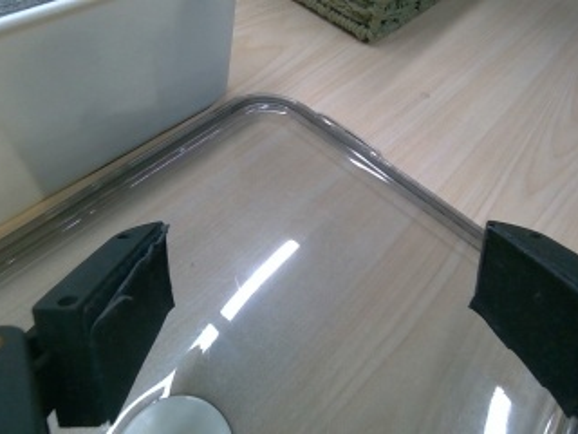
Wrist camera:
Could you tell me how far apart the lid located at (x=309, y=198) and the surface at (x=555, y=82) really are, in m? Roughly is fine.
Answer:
about 0.21 metres
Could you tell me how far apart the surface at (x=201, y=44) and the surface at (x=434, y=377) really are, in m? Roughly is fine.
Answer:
about 0.16 metres
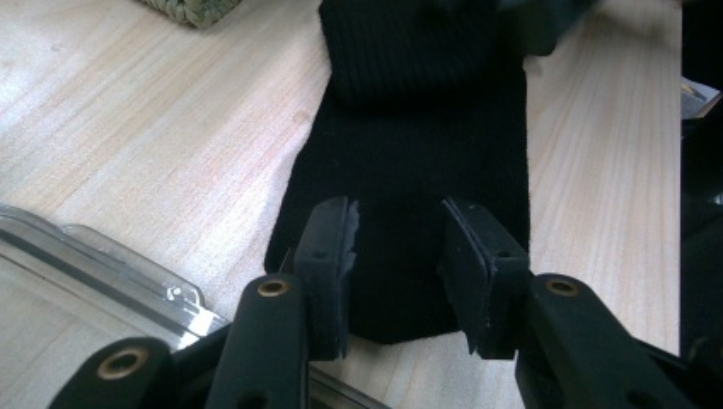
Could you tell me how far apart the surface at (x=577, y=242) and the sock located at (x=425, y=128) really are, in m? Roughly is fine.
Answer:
about 0.07 metres
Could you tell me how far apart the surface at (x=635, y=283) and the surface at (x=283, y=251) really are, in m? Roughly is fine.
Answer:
about 0.12 metres
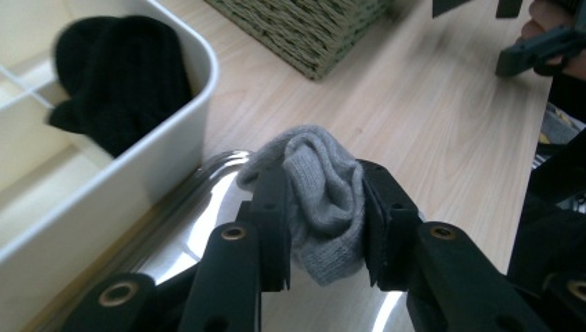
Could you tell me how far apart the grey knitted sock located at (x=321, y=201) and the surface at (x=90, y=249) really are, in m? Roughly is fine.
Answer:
about 0.11 metres
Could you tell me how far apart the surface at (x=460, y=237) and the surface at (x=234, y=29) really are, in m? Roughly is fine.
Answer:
about 0.24 metres
